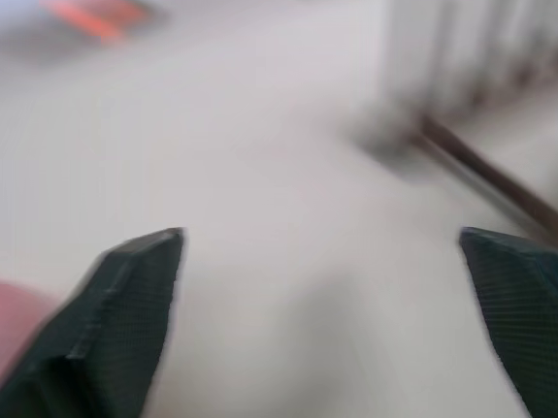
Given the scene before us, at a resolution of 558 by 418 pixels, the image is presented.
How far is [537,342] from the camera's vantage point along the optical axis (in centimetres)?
6.9

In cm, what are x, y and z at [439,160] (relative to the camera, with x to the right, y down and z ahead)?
(9.8, -3.0, 23.3)

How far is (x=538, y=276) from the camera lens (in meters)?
0.069

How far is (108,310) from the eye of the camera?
6.3cm

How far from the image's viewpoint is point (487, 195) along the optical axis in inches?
8.24

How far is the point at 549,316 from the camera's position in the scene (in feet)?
0.216

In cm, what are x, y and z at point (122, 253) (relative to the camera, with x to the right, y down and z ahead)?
(-3.1, 0.9, 7.7)

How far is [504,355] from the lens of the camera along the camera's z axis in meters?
0.080

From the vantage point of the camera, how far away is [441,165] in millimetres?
229

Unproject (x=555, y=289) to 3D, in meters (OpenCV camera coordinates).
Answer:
(0.048, 0.014, 0.065)

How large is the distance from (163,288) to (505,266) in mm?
75

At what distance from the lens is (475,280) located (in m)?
0.093

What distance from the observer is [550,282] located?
0.067 m
